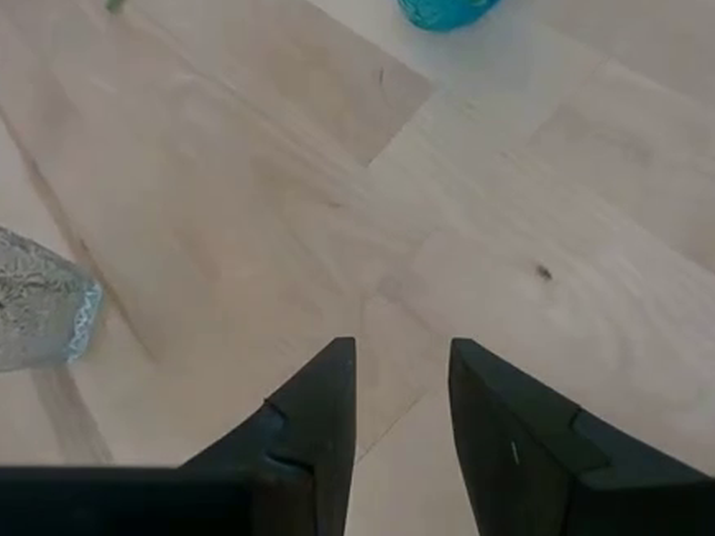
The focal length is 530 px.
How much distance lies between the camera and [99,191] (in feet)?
1.04

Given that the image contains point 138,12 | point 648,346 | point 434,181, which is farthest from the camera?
point 138,12

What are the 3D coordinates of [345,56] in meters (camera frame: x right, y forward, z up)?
(-0.006, 0.265, 0.106)

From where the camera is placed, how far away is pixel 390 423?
0.21 m

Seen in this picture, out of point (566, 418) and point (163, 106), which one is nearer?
point (566, 418)

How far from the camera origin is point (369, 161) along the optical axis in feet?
0.80

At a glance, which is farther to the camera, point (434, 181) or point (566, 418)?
point (434, 181)

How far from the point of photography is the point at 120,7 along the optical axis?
35.9cm

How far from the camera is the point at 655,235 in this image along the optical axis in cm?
18.6

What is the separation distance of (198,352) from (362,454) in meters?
0.10

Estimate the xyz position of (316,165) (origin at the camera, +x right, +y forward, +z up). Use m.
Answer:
(-0.020, 0.255, 0.049)

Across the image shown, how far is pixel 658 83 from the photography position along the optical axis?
0.652 feet

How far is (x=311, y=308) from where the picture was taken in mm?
235

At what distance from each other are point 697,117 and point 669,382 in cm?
9.6

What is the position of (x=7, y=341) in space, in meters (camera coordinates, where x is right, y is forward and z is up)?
(-0.161, 0.242, -0.034)

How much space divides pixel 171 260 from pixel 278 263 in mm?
67

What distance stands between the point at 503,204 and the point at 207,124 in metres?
0.17

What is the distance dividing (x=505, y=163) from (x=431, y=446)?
11.5cm

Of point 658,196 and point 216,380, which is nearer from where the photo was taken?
point 658,196

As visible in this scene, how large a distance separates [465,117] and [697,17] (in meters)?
0.09

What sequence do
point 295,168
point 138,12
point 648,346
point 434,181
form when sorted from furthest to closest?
1. point 138,12
2. point 295,168
3. point 434,181
4. point 648,346

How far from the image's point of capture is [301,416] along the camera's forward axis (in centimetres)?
6.9

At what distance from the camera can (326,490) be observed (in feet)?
0.21
